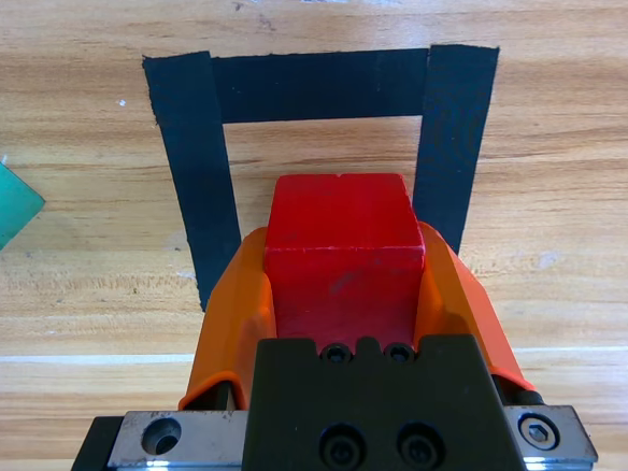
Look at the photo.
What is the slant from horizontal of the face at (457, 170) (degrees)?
0 deg.
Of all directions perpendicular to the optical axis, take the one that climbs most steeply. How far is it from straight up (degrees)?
54 deg.
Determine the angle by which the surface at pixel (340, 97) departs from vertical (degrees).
89 deg.
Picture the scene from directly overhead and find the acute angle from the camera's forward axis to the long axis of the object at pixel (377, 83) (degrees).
87 deg.
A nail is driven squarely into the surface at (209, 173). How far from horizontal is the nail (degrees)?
90 deg.
